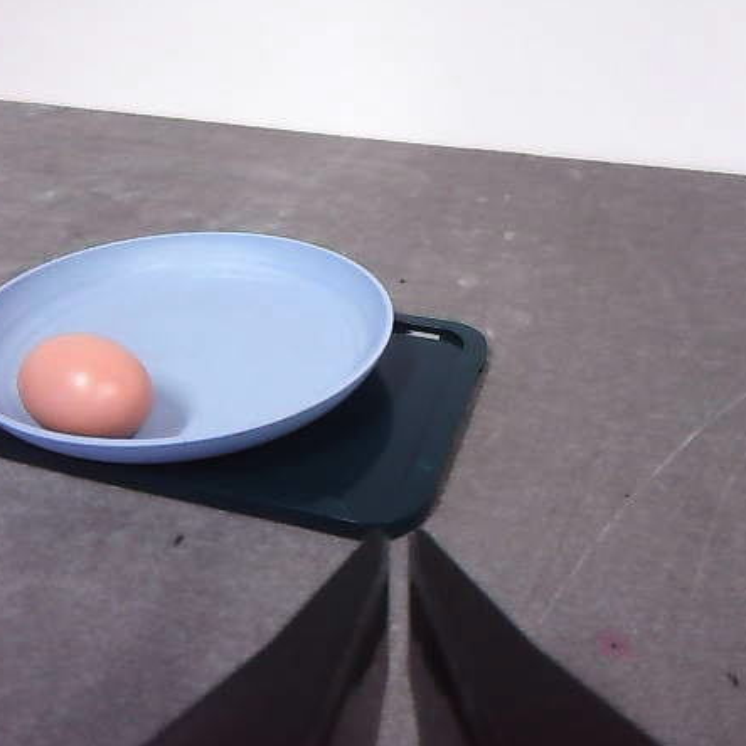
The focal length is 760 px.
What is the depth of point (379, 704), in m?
0.103
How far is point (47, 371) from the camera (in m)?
0.301
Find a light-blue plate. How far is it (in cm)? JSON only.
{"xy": [265, 320], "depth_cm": 40.4}
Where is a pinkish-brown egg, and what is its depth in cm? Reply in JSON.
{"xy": [86, 388], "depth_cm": 29.6}
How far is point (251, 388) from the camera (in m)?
0.355
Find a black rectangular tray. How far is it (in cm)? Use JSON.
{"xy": [398, 457], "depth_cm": 32.5}
